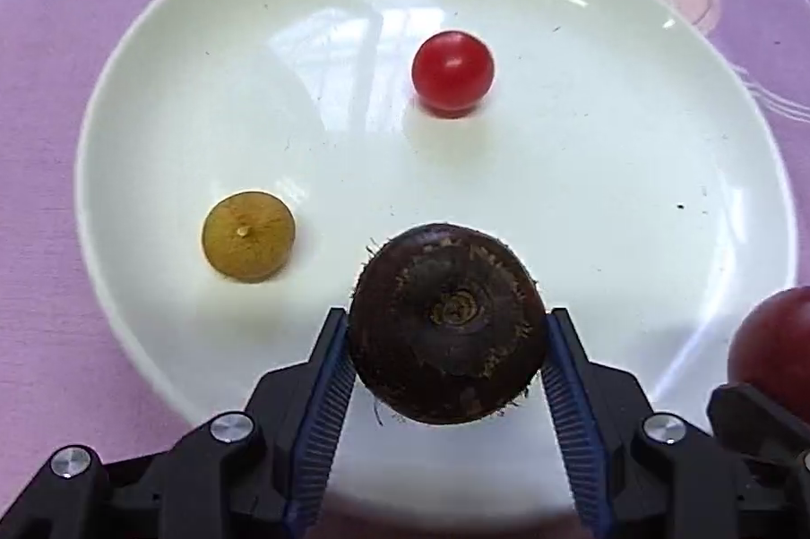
Q: Suppose a depth sensor's output is colored so far things are bright and near things are dark. Which of the dark brown hairy round fruit near (448, 323) or the small red cherry tomato near (452, 72) shows up darker?
A: the dark brown hairy round fruit
Q: Scrolling through this picture from its lower end, which of the small red cherry tomato near (452, 72) or the dark brown hairy round fruit near (448, 323) do you come across first?
A: the dark brown hairy round fruit
Q: Pulling the glossy white round plate near (634, 30) toward the side edge of the photo it's closest to: left or right?
A: right
Q: Which side of the photo is the glossy white round plate near (634, 30) on, left or right?
A: right
